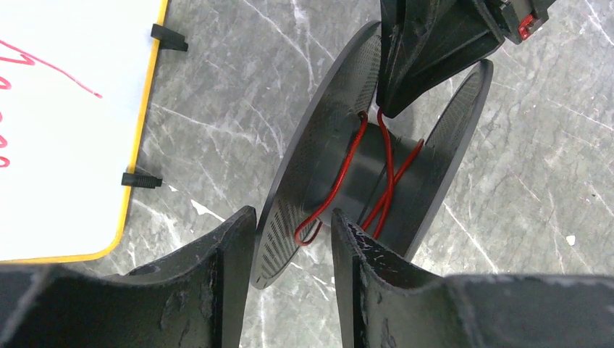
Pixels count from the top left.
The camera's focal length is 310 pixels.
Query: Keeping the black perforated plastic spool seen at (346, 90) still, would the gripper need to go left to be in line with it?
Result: No
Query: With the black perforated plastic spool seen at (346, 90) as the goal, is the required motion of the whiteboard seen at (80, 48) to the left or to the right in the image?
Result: right
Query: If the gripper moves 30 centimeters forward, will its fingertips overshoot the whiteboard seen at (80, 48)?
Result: Yes
